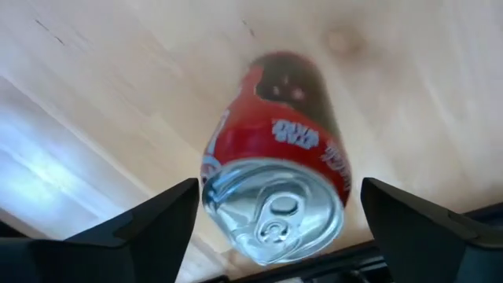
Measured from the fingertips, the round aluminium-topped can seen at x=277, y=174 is 0.016 m away.
